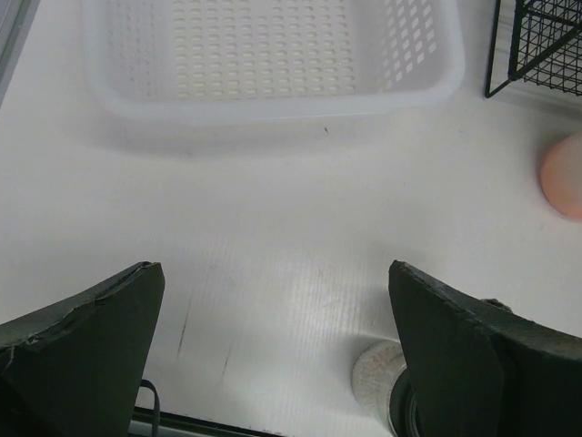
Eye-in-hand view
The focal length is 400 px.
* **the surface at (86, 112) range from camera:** 35.3 centimetres
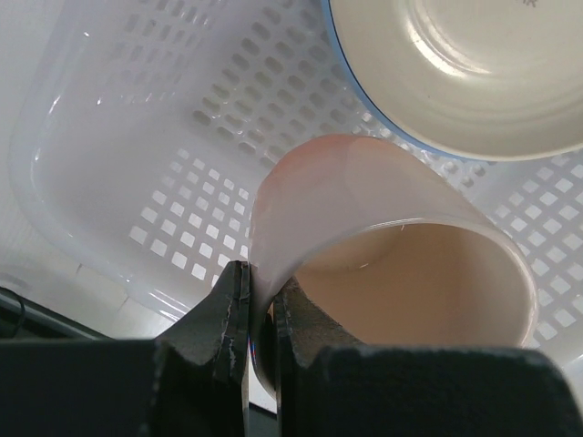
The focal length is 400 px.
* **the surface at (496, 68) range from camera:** 23.4 centimetres
